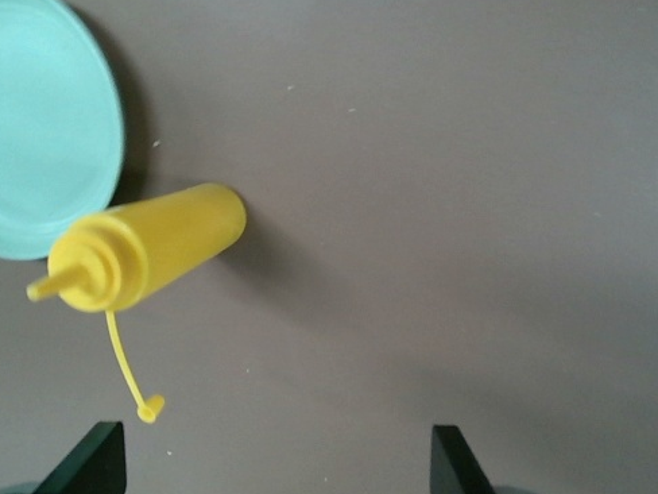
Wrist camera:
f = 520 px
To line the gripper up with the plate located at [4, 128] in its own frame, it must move 0.121 m up.
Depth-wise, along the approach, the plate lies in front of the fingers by 0.244 m.
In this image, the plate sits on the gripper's left.
